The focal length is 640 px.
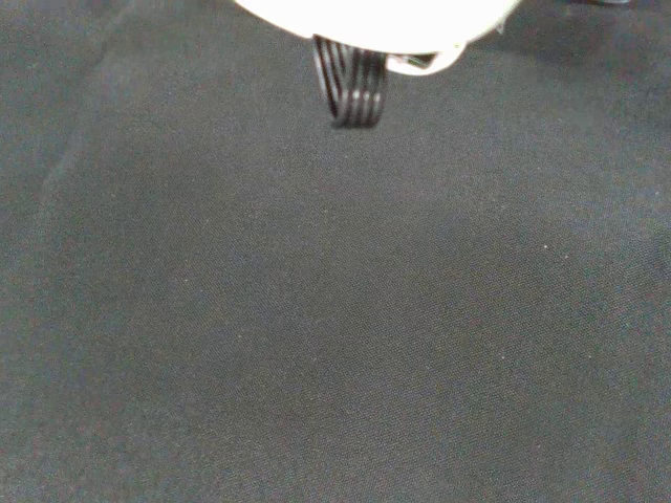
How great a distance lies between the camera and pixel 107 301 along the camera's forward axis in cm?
23.4

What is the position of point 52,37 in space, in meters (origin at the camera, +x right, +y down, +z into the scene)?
(-0.119, -0.090, 0.271)

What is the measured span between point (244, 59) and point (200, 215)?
6.7cm

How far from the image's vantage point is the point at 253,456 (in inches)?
8.35

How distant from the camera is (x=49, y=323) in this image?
234 millimetres

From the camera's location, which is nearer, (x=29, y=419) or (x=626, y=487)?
(x=626, y=487)

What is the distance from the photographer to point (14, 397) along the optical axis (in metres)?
0.227

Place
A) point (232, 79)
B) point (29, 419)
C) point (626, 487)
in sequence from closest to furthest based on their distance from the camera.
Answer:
point (626, 487) → point (29, 419) → point (232, 79)

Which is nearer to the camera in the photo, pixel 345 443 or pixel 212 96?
pixel 345 443

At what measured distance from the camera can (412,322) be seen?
0.718ft

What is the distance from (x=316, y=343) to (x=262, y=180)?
0.065 metres

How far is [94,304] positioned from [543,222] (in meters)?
0.163

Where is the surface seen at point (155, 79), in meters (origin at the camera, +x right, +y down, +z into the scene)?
(-0.073, -0.070, 0.259)

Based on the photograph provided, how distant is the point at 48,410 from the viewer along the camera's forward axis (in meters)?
0.225

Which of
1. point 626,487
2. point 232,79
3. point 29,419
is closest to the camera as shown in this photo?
point 626,487

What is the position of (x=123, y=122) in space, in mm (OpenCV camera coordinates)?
(-85, -52, 255)

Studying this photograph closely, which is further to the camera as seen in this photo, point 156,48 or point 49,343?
point 156,48

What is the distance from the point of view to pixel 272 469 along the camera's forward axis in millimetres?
210

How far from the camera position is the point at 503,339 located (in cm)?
21.4

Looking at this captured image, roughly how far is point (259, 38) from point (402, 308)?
4.90 inches

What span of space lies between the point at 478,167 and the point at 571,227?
3.9 cm

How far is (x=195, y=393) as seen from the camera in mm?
220

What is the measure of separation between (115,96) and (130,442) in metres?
0.135
